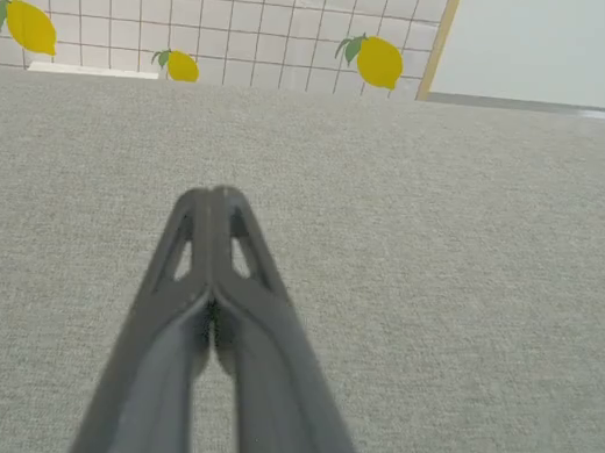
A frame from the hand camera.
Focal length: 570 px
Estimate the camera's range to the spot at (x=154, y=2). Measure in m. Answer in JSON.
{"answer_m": 0.869}

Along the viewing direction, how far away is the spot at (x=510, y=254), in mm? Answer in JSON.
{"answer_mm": 329}

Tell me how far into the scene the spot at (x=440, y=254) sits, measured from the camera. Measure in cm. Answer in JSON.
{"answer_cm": 31.6}

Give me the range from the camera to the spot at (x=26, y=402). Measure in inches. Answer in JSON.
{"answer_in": 8.1}

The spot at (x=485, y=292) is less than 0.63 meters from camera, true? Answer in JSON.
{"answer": true}

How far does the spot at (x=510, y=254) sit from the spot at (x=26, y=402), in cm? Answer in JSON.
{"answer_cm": 25.0}

